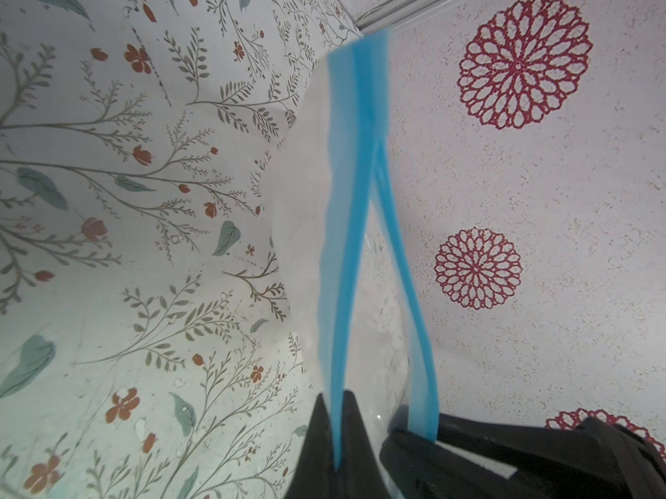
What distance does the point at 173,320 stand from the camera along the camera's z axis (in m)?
0.19

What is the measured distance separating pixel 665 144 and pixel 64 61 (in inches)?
29.73

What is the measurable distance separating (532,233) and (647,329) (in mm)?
241

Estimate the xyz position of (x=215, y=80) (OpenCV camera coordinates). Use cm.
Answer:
(-10.0, -13.5, 23.7)

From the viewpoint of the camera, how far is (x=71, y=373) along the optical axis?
0.14 meters

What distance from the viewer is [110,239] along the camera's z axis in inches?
6.36

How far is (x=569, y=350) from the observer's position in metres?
0.56

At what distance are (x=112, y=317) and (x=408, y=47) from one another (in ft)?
2.29

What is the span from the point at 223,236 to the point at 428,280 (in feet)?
1.79

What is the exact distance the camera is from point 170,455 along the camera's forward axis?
180mm

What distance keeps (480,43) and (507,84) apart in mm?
93

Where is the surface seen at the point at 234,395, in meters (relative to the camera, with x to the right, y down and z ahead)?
(-0.079, 0.110, 0.226)

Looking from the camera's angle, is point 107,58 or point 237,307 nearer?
point 107,58

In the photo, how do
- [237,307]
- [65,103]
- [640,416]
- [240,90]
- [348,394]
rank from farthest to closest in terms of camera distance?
[640,416]
[240,90]
[237,307]
[65,103]
[348,394]

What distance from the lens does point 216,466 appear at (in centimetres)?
20.7

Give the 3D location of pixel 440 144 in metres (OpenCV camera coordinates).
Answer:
(0.234, -0.216, 0.609)

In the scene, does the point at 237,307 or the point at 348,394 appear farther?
the point at 237,307

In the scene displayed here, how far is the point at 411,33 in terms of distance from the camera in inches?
23.55

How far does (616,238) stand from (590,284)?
0.290 ft

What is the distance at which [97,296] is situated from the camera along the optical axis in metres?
0.15

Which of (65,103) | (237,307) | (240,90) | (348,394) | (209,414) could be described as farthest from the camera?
(240,90)

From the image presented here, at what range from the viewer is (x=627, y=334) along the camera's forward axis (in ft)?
1.68
